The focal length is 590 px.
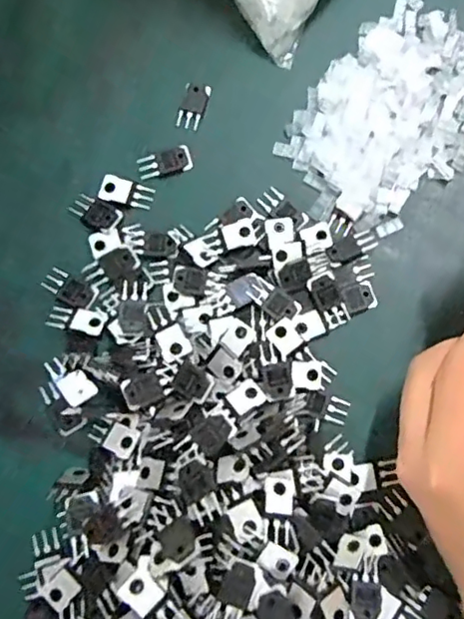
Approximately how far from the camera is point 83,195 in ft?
1.198

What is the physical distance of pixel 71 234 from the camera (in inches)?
14.18

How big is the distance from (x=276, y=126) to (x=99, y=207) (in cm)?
11.7

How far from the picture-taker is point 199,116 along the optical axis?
0.366 metres

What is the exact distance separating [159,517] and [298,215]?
18.0 cm

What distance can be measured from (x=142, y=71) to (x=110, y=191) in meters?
0.080

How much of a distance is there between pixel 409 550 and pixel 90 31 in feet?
1.177

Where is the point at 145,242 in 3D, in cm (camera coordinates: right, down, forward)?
(-4.9, -4.0, 35.2)

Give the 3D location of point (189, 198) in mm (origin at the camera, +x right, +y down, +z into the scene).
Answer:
(-24, -67, 357)

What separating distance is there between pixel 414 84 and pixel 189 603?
0.308 meters

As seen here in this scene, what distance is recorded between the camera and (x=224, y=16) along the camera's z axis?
37.3cm

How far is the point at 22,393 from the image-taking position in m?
0.345

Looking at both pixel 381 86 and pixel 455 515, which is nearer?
pixel 455 515

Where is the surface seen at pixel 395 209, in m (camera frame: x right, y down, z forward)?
(0.097, -0.059, 0.337)

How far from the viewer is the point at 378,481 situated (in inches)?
12.24

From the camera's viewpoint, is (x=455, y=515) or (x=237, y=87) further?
(x=237, y=87)

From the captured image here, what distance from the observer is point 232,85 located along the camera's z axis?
367 millimetres

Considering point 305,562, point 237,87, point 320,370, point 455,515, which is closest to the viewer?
point 455,515

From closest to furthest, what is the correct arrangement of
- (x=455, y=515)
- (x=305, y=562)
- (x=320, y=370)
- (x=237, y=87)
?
(x=455, y=515), (x=305, y=562), (x=320, y=370), (x=237, y=87)

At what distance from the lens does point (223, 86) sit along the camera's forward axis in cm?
36.7

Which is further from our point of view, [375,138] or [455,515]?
[375,138]

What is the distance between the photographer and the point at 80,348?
0.340 metres

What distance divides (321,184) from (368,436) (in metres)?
0.149
